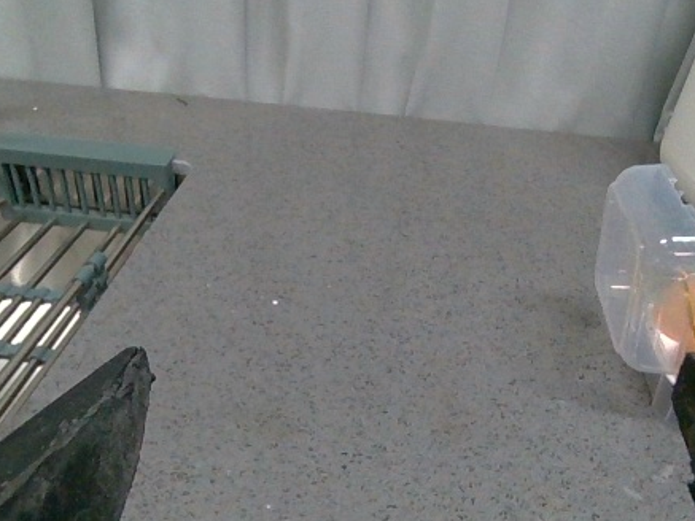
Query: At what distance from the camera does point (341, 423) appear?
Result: 35.8 centimeters
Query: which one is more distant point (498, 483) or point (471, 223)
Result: Point (471, 223)
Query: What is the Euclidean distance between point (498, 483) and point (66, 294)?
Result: 33.8 centimeters
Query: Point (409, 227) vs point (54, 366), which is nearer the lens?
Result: Point (54, 366)
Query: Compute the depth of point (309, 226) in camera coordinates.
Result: 53.6 centimeters
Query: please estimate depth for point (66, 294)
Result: 47.7 centimeters
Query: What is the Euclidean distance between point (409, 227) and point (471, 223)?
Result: 5.7 centimeters
